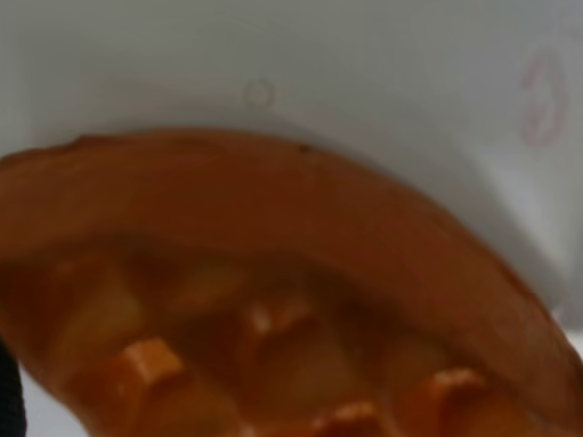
How far is the square grid seen at x=277, y=272 from where the picture was taken (cm)? A rough figure will do. Tell me briefly. Write 'can't see it' for anything that's not in the picture. Its depth is about 9 cm.
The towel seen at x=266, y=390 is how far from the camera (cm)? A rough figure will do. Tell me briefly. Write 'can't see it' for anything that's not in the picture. can't see it
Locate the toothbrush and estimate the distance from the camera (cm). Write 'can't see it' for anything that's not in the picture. can't see it
